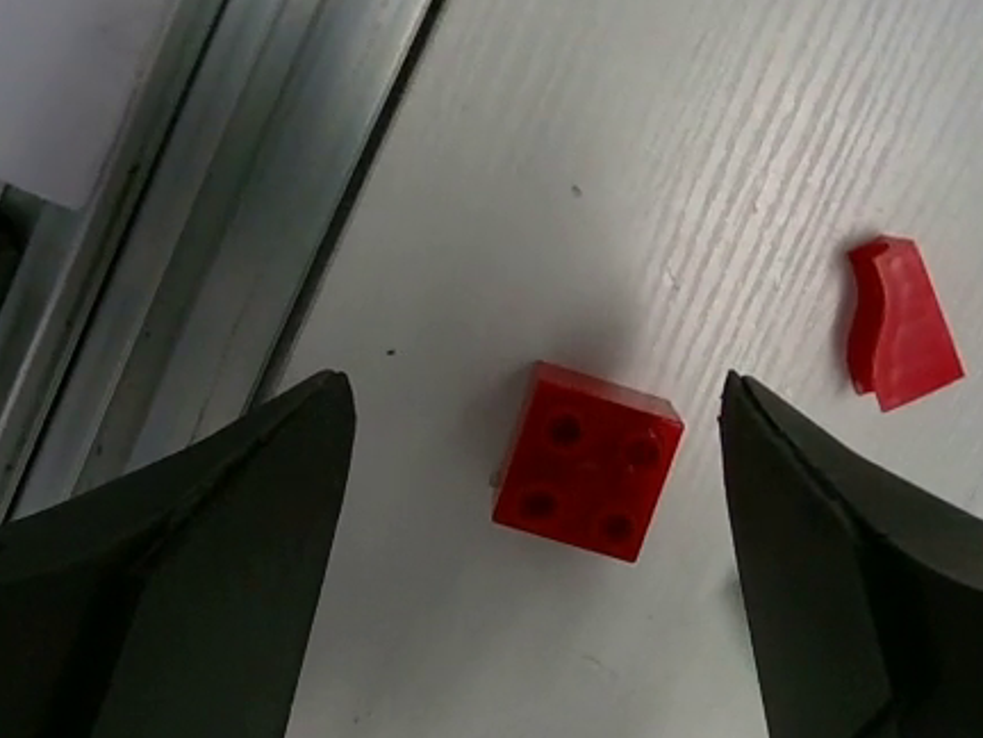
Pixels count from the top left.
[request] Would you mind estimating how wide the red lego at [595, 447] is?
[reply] roughly 3.1cm
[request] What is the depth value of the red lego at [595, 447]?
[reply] roughly 18.1cm
